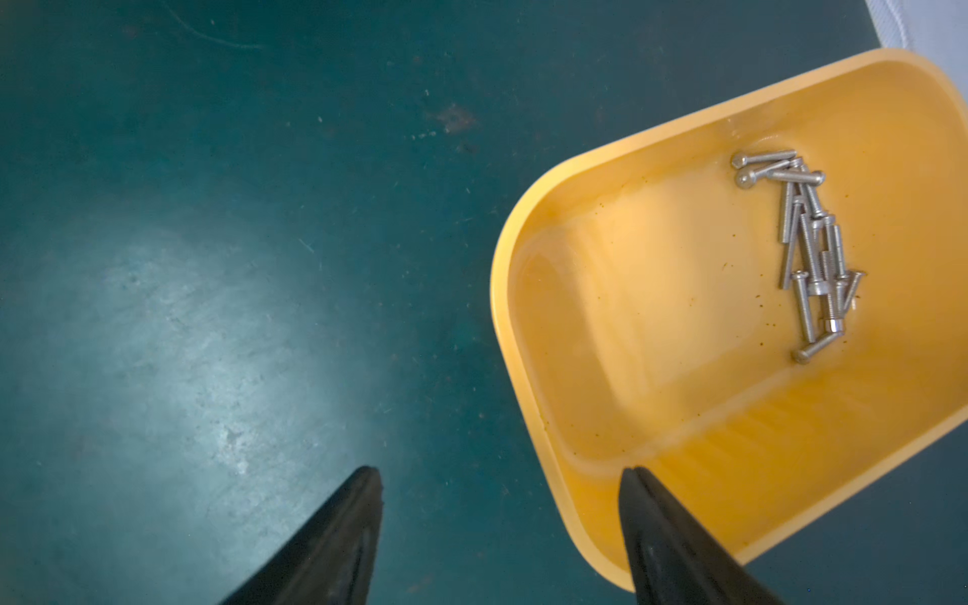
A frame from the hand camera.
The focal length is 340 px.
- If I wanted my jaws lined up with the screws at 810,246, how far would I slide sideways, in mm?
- Maybe 210 mm to the right.
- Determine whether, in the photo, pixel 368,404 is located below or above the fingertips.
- In the photo, pixel 368,404 is above the fingertips.
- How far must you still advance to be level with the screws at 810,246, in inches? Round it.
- 6 in more.
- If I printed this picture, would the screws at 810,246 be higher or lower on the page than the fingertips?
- In the picture, the screws at 810,246 appears higher than the fingertips.
